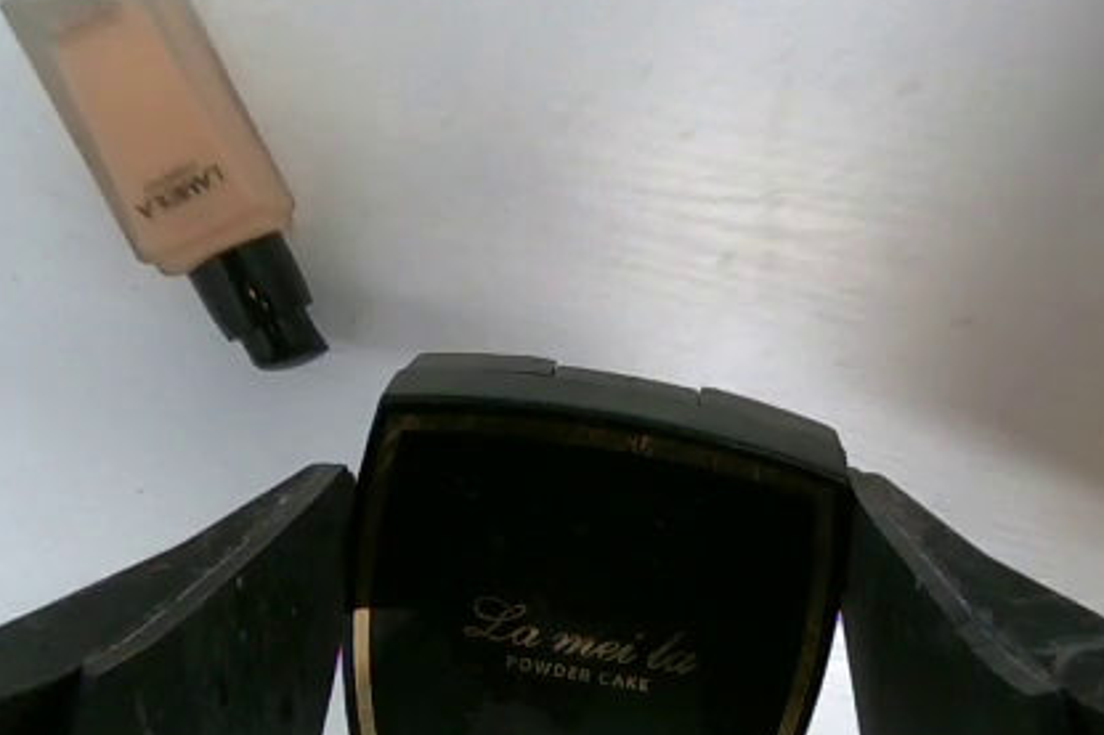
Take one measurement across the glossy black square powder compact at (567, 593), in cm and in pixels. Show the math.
Physical span: about 6.7 cm
Endpoints: (353, 555), (828, 640)
Apparent span = sqrt((828 - 353)^2 + (640 - 555)^2) = 483 px
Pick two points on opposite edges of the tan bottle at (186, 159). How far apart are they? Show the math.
Physical span: about 3.6 cm
Endpoints: (110, 202), (252, 124)
Apparent span = sqrt((252 - 110)^2 + (202 - 124)^2) = 162 px
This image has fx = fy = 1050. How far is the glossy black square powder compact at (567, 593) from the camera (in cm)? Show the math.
Distance from the camera = focal length * physical span / apparent span = 1050 * 6.7 / 483 = 14.6 cm
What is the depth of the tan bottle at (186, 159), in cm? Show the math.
Distance from the camera = focal length * physical span / apparent span = 1050 * 3.6 / 162 = 23.3 cm
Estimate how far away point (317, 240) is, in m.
0.263
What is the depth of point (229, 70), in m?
0.255
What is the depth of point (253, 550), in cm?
11.0
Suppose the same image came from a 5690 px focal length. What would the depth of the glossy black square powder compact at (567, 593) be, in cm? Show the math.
Distance from the camera = focal length * physical span / apparent span = 5690 * 6.7 / 483 = 78.9 cm
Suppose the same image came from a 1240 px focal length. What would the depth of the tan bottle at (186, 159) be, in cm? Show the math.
Distance from the camera = focal length * physical span / apparent span = 1240 * 3.6 / 162 = 27.6 cm
